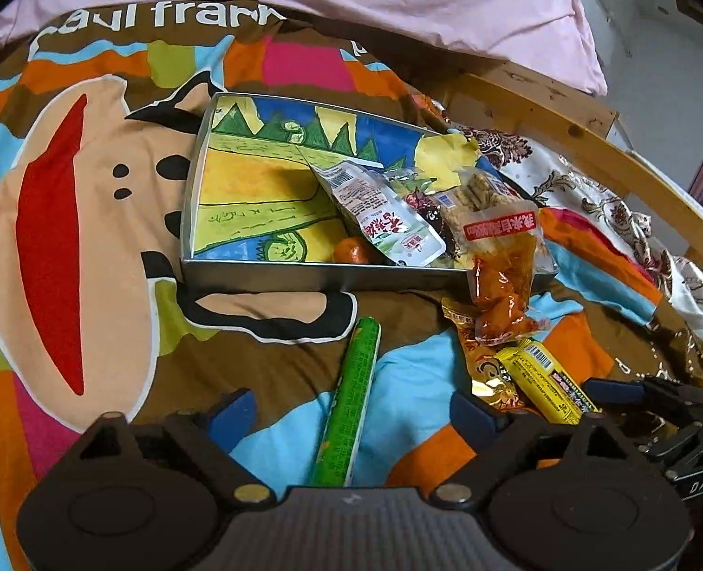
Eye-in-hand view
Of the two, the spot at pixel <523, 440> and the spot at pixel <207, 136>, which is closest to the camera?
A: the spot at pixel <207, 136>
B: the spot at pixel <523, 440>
B
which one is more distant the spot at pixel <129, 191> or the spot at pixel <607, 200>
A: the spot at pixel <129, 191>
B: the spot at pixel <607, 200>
B
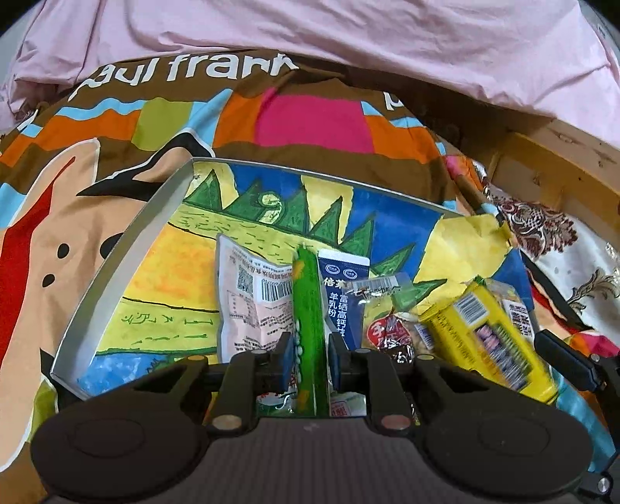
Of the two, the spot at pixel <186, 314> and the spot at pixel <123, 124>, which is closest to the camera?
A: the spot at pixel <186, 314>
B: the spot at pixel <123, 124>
A
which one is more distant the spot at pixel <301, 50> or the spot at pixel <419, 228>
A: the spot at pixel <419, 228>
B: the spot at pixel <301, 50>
B
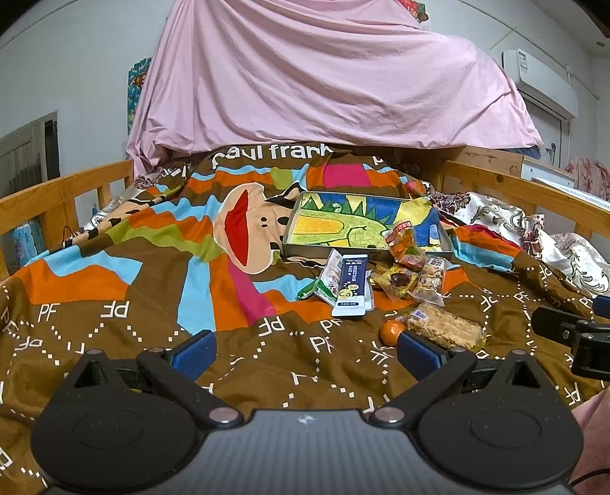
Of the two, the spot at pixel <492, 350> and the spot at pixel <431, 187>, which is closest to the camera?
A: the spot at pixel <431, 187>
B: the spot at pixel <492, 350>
B
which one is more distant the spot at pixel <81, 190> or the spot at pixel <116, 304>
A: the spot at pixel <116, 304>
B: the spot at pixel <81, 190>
B
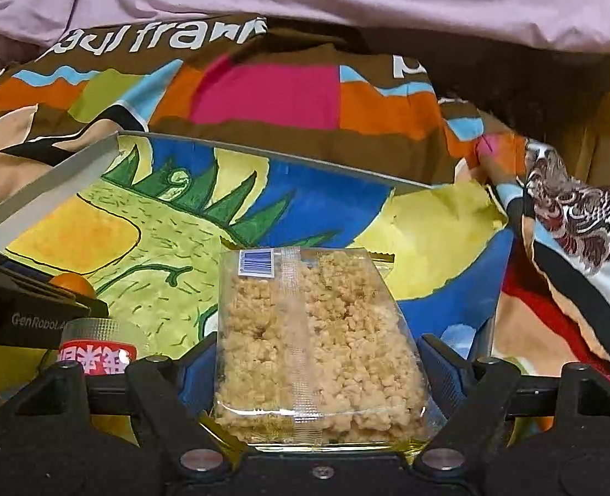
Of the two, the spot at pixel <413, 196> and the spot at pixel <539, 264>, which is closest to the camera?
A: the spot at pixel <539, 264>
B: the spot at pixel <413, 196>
A
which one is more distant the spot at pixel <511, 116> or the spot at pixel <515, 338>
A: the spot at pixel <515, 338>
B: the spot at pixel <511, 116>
B
